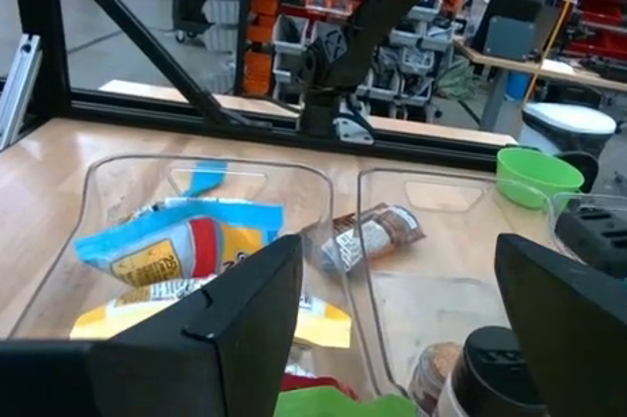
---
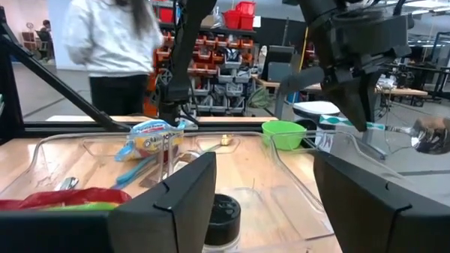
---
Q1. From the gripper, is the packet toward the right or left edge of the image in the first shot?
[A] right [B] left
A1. B

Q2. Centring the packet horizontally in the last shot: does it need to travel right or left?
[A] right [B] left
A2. A

